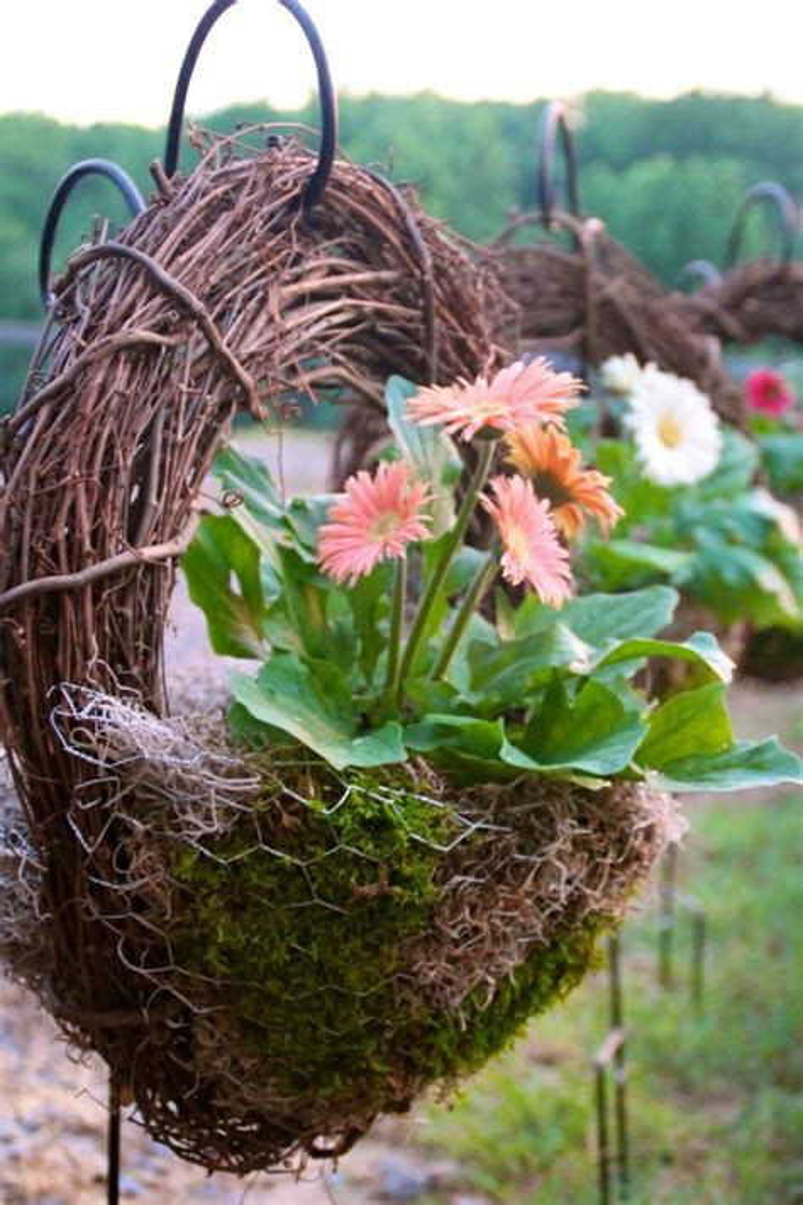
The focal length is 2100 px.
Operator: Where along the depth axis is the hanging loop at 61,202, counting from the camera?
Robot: ~136.2 centimetres
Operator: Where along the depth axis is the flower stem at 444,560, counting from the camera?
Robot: ~127.3 centimetres
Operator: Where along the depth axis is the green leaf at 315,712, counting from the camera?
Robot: ~122.3 centimetres
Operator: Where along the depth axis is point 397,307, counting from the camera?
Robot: ~135.9 centimetres
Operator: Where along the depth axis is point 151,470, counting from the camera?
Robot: ~115.7 centimetres
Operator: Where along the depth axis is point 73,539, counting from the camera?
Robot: ~112.7 centimetres
